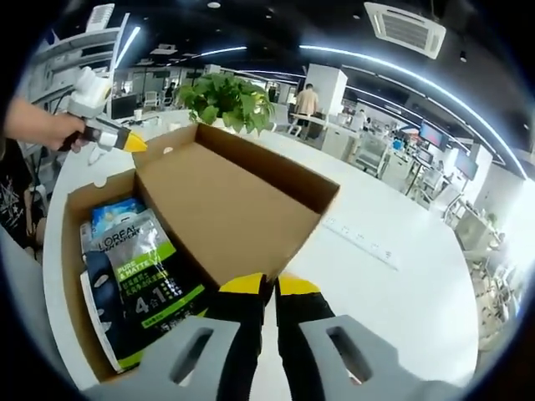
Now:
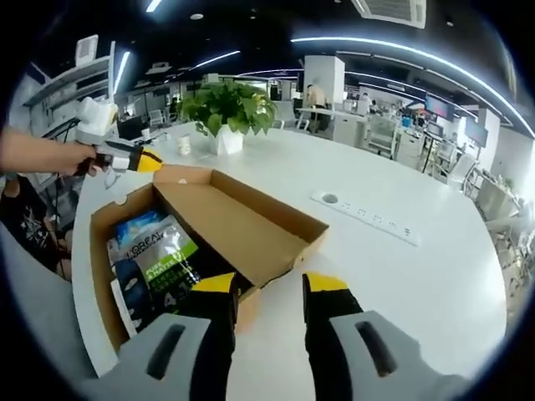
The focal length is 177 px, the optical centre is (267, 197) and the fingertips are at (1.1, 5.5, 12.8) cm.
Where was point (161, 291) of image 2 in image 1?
[133, 294]
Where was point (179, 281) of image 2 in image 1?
[153, 286]
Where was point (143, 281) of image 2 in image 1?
[114, 280]
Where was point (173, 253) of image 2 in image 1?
[148, 252]
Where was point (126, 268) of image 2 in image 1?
[97, 261]
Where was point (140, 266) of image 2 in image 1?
[112, 262]
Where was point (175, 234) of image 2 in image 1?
[153, 231]
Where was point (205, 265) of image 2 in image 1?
[180, 272]
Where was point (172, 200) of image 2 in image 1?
[153, 191]
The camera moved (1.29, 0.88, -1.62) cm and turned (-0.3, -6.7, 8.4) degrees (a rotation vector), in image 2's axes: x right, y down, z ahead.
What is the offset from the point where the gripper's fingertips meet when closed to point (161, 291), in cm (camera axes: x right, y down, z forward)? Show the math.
Match in image 1: (133, 294)
Lens distortion: too large to triangulate
Estimated depth ≈ 13.8 cm
Right of the camera ≈ -10.9 cm
Down from the camera ≈ 9.6 cm
Offset = (right, down, depth) - fingertips = (-10.9, 9.6, 13.8) - (1.1, 5.5, 12.8) = (-12.0, 4.1, 1.0) cm
Between the fingers? no
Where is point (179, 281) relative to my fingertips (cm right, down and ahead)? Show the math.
Match in image 1: (153, 286)
Lens distortion: too large to triangulate
Estimated depth ≈ 15.0 cm
Right of the camera ≈ -9.1 cm
Down from the camera ≈ 8.7 cm
Offset = (right, down, depth) - fingertips = (-9.1, 8.7, 15.0) - (1.1, 5.5, 12.8) = (-10.2, 3.2, 2.2) cm
Between the fingers? no
